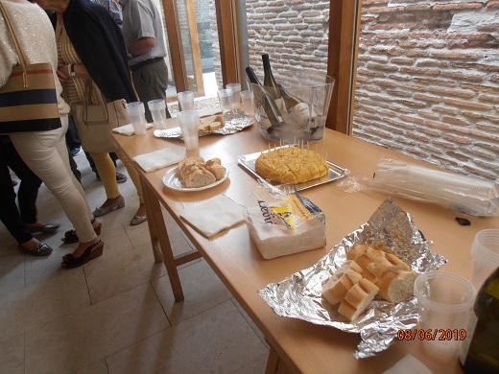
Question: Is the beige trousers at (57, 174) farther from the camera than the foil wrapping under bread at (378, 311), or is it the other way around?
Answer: The beige trousers

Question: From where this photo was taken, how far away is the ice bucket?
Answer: 1.72 m

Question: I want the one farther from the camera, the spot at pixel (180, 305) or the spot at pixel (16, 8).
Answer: The spot at pixel (180, 305)

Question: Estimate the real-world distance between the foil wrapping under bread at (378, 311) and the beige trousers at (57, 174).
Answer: 1.68 m

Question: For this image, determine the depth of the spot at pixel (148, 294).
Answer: 2.19 m

